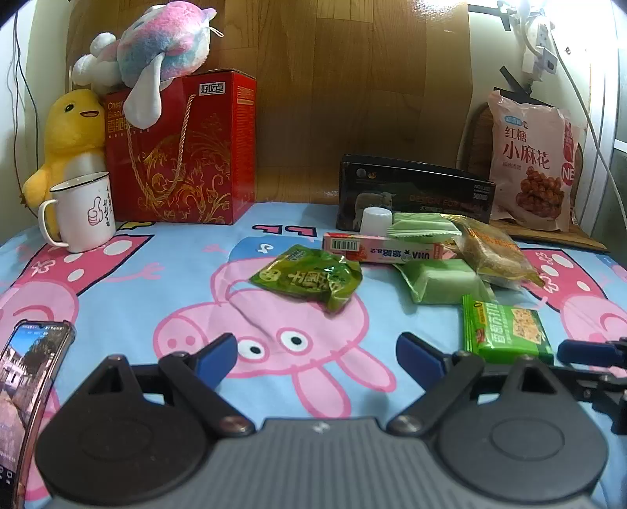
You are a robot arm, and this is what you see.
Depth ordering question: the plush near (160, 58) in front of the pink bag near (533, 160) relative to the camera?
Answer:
Yep
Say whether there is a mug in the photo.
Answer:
Yes, there is.
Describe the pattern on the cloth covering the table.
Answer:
The cloth is light blue with pink cartoon pigs printed on it.
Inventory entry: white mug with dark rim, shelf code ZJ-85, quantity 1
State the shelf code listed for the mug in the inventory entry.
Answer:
The shelf code listed for the mug is ZJ-85.
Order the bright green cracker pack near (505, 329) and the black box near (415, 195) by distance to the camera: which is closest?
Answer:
bright green cracker pack
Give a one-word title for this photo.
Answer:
Tabletop
